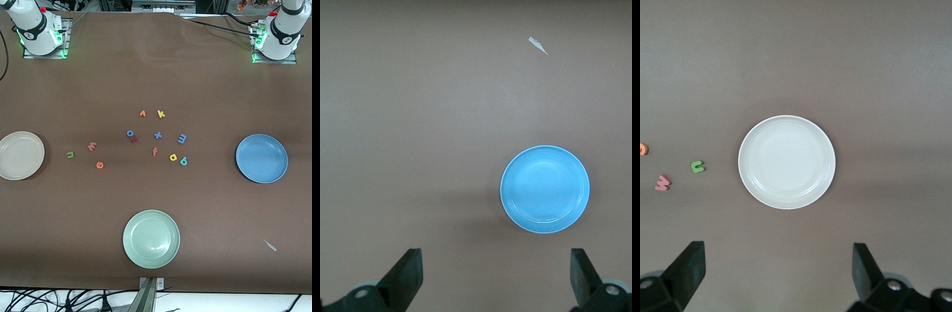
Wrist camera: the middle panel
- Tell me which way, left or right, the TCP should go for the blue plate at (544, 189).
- Right.
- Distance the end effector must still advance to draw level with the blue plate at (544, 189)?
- 40.5 cm.
